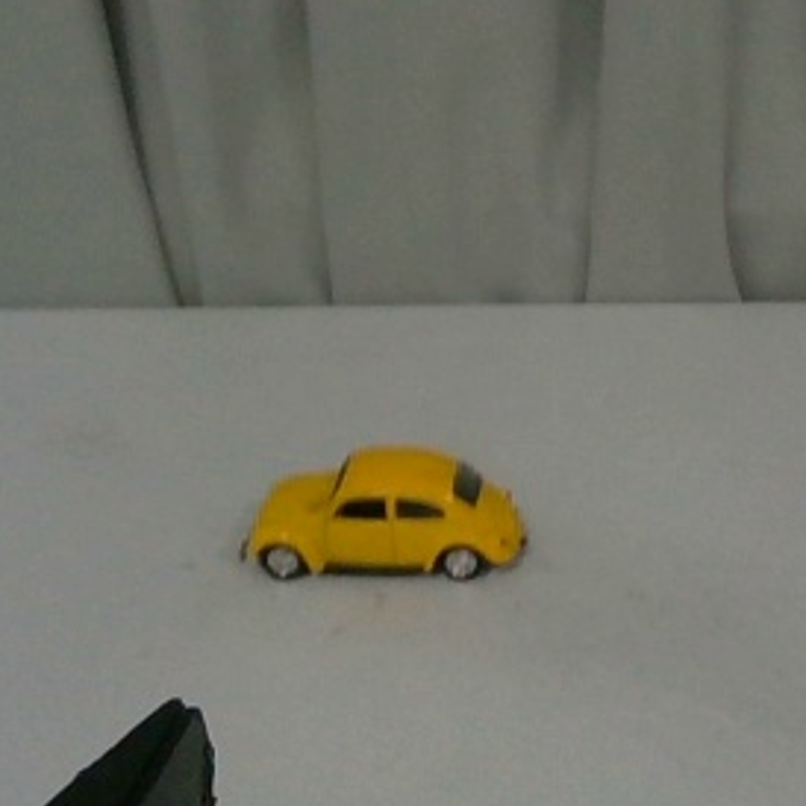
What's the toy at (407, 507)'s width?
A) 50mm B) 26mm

A) 50mm

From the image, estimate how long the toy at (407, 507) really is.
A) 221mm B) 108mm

B) 108mm

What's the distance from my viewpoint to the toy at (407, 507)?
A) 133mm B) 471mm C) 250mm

B) 471mm

